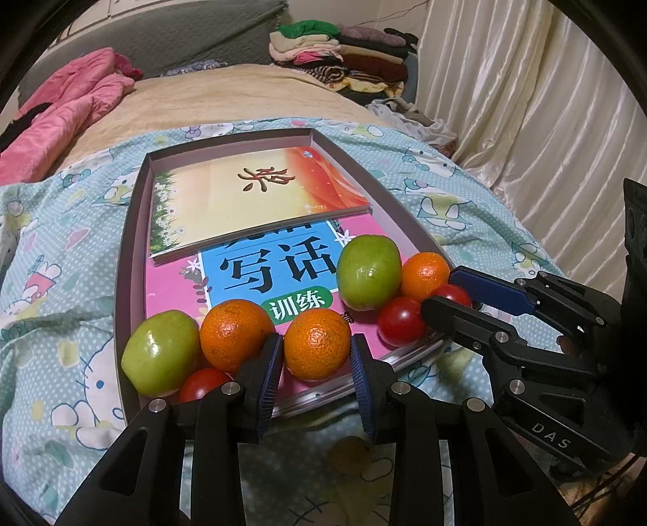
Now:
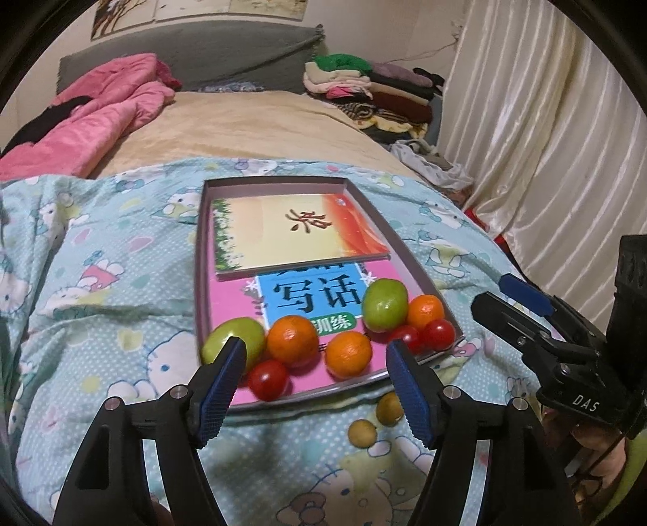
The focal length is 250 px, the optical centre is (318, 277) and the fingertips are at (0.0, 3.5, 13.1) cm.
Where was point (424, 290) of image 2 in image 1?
[421, 248]
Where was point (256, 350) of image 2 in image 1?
[185, 355]
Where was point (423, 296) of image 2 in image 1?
[421, 254]
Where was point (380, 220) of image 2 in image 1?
[355, 167]
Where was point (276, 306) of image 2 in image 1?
[223, 289]
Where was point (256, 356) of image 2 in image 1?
[187, 363]
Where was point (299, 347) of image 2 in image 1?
[243, 345]
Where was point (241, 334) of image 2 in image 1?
[161, 335]
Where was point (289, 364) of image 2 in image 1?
[231, 371]
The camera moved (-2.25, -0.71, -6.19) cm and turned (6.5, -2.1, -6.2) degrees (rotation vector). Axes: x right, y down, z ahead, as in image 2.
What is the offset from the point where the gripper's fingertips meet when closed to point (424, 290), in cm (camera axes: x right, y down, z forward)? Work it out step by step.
In image 1: (421, 248)
Lens distortion: small
With the camera's turn undone = (421, 248) rotated by (-6.5, 2.1, 6.2) degrees = (432, 288)
Shift in x = 432 - 424 = 8 px, too small to triangulate
Estimated depth ≈ 25.3 cm
Right of the camera ≈ 11.4 cm
Down from the camera ≈ 1.4 cm
Offset = (right, down, depth) - fingertips = (11.4, 1.4, 25.3) - (0.0, 3.5, 13.1) = (11.4, -2.1, 12.2) cm
If I closed now, would that point be between the fingertips? no
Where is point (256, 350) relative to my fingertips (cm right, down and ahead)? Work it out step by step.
In image 1: (185, 355)
Lens distortion: too large to triangulate
Estimated depth ≈ 16.2 cm
Right of the camera ≈ -4.3 cm
Down from the camera ≈ 5.0 cm
Offset = (right, down, depth) - fingertips = (-4.3, 5.0, 16.2) - (0.0, 3.5, 13.1) = (-4.3, 1.5, 3.1) cm
If I closed now, would that point be between the fingertips? no
